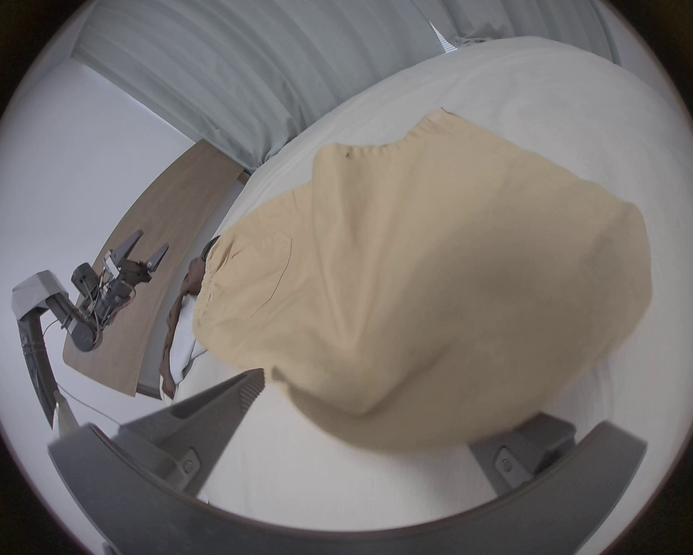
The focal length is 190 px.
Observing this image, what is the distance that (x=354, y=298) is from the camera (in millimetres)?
122

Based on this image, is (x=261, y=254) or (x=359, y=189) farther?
(x=261, y=254)

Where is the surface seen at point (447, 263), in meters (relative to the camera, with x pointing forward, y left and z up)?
(0.100, -0.059, 0.008)

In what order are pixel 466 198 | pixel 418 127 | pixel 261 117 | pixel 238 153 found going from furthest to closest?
pixel 238 153 > pixel 261 117 > pixel 418 127 > pixel 466 198

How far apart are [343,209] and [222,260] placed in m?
0.260

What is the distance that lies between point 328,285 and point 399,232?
0.064 m

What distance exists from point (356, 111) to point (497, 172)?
554 millimetres

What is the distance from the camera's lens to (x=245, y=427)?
0.479 feet

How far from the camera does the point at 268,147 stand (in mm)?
1045

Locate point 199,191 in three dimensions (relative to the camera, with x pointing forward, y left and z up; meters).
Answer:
(0.878, 0.874, 0.516)

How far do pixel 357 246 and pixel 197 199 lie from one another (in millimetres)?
1218

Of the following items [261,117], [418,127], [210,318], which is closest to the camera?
[418,127]

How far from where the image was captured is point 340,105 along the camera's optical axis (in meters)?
0.776

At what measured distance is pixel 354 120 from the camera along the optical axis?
15.58 inches

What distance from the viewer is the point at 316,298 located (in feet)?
0.480

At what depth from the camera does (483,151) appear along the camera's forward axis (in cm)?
11.7

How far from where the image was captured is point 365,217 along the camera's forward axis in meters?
0.153

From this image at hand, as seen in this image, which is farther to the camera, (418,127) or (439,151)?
(418,127)

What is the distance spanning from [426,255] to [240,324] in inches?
7.07

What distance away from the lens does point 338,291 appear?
0.123m

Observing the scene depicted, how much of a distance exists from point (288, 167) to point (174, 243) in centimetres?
74.7

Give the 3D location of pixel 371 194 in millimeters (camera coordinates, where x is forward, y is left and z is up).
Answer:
(161, -23, 76)

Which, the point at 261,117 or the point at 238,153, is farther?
the point at 238,153
